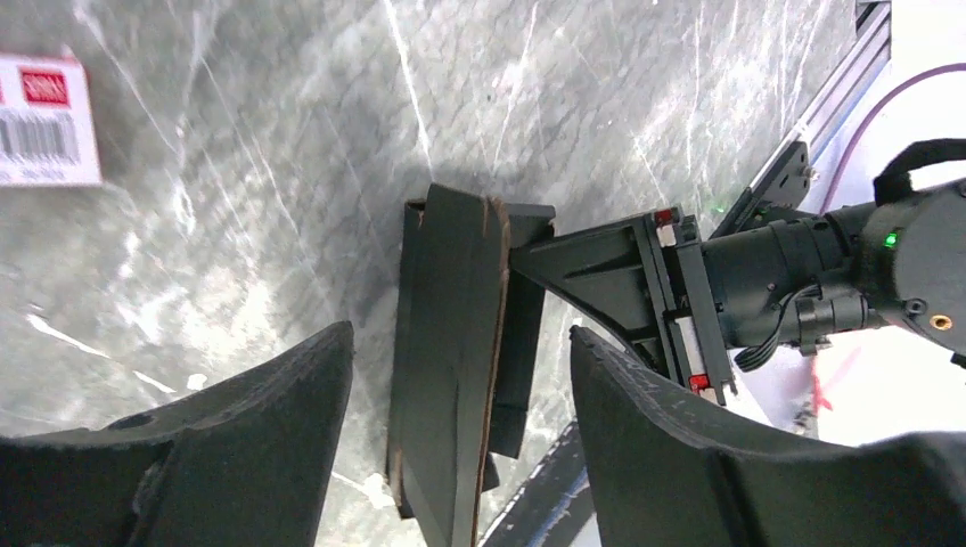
<question>Measure the sideways offset of the white barcode label seen at (41, 121) from the jaws. I need it in m.</question>
<answer>Left by 0.129 m</answer>
<question>Along the gripper's pointing direction, how far is the fingertip plane from the white barcode label seen at (41, 121) in m?</question>
<answer>0.049 m</answer>
